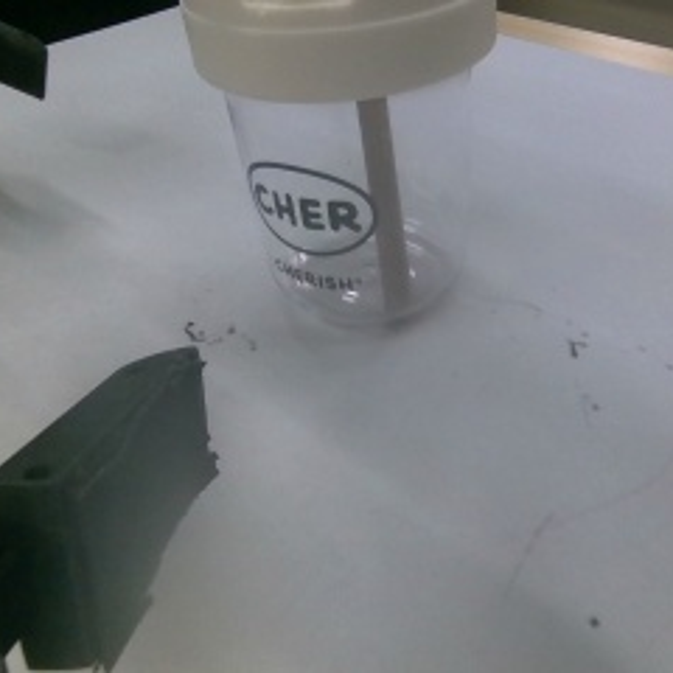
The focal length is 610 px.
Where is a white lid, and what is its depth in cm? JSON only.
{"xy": [281, 49], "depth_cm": 13.8}
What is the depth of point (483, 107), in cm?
33.4
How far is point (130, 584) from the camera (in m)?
0.072
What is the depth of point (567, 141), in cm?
30.2
